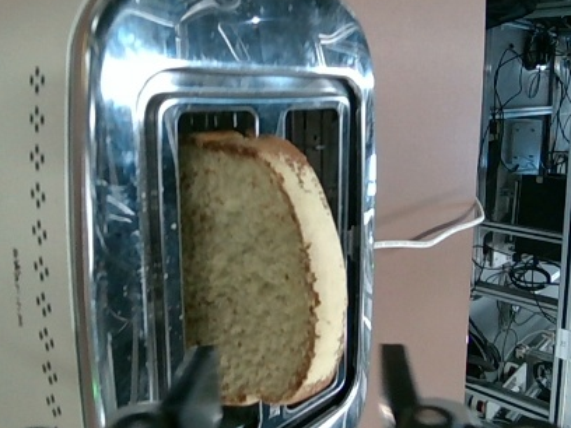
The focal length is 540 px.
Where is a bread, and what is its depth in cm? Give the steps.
Location: (255, 270)
Endpoints: (261, 136), (266, 403)
Size in the image = √((266 − 261)² + (403 − 136)²) = 267 px
Actual size ≈ 9.7 cm
Depth = focal length × actual size / size in the image = 540 × 9.7 / 267 = 19.6 cm
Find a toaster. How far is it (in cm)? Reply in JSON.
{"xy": [17, 214], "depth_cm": 20.0}
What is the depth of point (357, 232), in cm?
27.0
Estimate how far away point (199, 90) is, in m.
0.19
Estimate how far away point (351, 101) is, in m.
0.26
